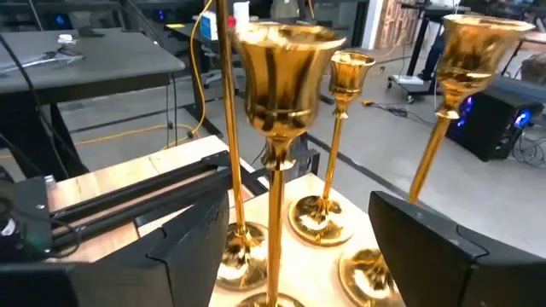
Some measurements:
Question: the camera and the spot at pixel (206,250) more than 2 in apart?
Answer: Yes

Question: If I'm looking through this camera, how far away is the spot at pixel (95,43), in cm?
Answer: 86.3

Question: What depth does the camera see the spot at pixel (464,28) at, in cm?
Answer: 11.8

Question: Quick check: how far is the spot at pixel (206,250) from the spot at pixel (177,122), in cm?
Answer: 268.6

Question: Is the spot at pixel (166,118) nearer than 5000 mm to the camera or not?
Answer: Yes

